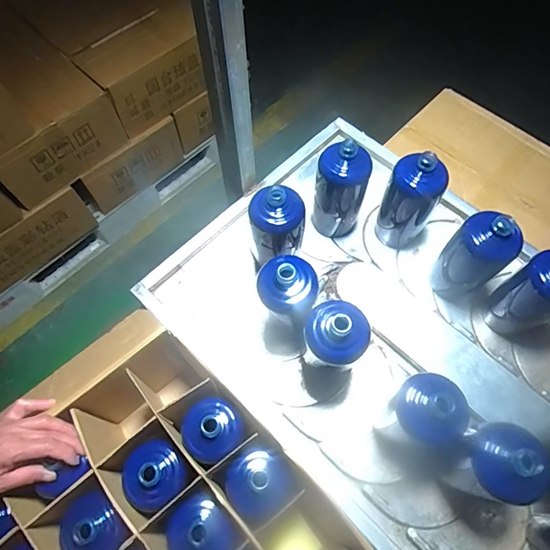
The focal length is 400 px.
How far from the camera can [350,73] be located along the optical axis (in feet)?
6.175

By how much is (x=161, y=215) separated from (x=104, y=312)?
44.0cm

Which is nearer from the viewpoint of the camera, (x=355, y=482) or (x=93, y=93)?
(x=355, y=482)

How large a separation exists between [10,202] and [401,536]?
1164 mm

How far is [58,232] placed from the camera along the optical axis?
1.236 m

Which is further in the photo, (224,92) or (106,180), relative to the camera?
(106,180)

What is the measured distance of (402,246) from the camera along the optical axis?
718 millimetres

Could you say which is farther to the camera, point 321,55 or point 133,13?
point 321,55

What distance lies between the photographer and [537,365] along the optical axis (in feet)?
2.077

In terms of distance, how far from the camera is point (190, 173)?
5.241ft

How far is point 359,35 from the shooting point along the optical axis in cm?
173.2

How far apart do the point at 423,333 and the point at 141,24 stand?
45.05 inches

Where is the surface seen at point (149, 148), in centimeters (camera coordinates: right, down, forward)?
(-40.8, -41.1, 130.7)

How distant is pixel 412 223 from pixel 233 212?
31.9 cm

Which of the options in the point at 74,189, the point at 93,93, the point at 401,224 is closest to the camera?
the point at 401,224

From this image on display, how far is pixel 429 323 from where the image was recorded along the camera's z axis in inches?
26.30

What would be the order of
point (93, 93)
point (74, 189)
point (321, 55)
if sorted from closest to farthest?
1. point (93, 93)
2. point (74, 189)
3. point (321, 55)

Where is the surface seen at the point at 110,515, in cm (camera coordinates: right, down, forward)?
(-20.7, 30.4, 50.8)

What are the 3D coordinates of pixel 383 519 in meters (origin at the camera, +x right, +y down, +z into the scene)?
(0.146, 0.329, 0.541)

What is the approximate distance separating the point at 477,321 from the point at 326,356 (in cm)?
32.8

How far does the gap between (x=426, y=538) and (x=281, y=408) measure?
0.830 feet

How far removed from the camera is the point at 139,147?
4.208 ft

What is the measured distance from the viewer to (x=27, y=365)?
1.340 meters
